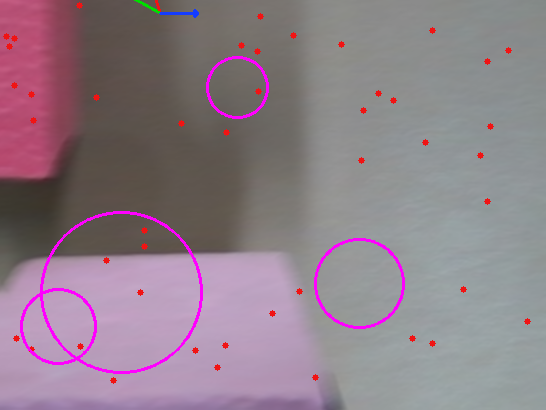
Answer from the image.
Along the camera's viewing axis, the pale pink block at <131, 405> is 10.9 cm out.
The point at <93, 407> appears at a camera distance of 10.9 cm.
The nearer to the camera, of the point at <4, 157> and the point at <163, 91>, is the point at <4, 157>.
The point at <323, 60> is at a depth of 19.8 cm.
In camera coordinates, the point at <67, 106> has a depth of 17.3 cm.
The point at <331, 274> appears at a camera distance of 21.4 cm.
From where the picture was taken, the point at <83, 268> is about 15.9 cm away.
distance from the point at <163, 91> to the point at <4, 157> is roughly 6.8 cm
